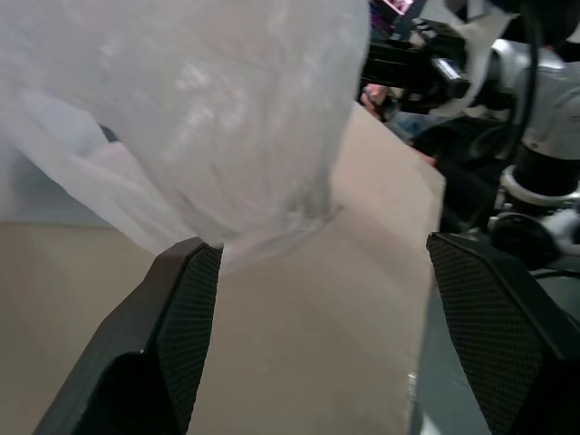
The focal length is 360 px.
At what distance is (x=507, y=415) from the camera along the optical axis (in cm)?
6.5

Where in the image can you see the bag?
(200, 119)

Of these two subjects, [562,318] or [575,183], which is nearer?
[562,318]

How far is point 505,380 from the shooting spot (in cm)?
6.5

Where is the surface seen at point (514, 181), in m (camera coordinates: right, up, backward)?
(0.213, 0.035, -0.335)

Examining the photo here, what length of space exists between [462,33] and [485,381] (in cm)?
24.2

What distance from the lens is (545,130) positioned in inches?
11.13

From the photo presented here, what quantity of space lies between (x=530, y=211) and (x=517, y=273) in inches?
12.79

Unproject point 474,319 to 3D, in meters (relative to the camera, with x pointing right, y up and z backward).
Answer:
(0.040, -0.022, -0.076)

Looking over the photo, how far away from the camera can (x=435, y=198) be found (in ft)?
1.73

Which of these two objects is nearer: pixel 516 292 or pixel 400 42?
pixel 516 292

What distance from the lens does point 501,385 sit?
0.218 feet

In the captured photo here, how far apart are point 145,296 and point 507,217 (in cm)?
37.7

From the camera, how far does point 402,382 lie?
0.26m

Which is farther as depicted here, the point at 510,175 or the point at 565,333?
the point at 510,175

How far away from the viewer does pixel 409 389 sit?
0.26 meters

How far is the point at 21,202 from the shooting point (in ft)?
0.59
